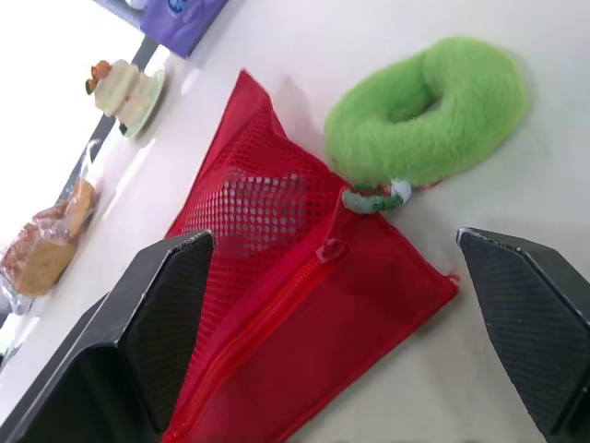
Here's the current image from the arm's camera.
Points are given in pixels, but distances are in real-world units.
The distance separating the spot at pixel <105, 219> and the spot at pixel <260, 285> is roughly 38.5 cm.
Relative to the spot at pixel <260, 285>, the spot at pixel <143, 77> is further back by 32.6 cm.
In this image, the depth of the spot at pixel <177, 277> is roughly 7.3 cm.
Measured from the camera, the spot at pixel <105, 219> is 45.4 cm away.
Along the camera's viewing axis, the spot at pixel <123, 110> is 46.8 cm out.
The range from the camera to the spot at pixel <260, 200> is 16.0 cm.
